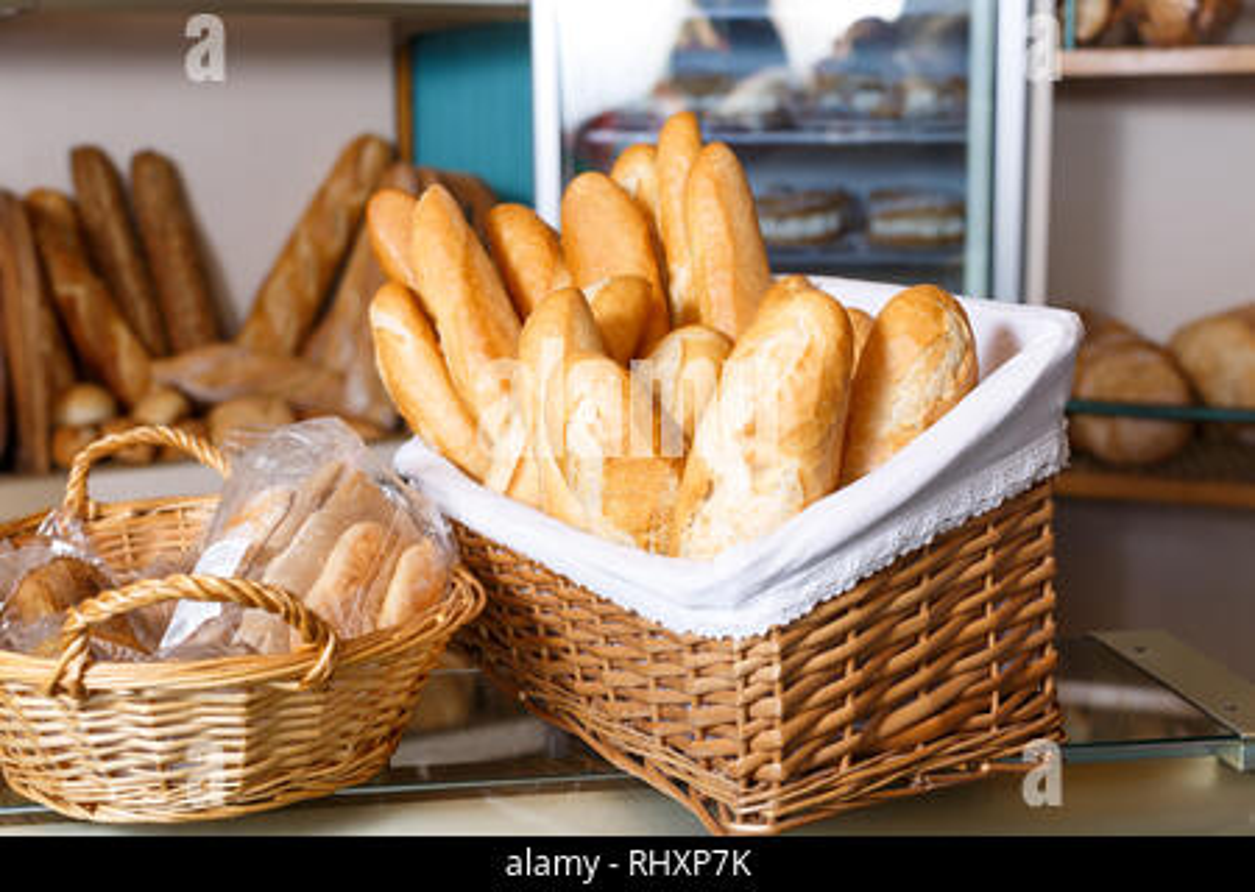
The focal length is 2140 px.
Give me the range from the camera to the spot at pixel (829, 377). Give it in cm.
I'd estimate 160.9 centimeters.
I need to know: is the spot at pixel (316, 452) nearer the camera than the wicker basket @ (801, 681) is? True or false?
False
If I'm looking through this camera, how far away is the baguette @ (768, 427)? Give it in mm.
I'd estimate 1607 millimeters.
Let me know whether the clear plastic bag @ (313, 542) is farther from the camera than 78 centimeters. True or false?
True
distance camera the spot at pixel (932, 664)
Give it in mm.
About 1691 millimeters.
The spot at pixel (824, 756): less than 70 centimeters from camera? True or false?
False
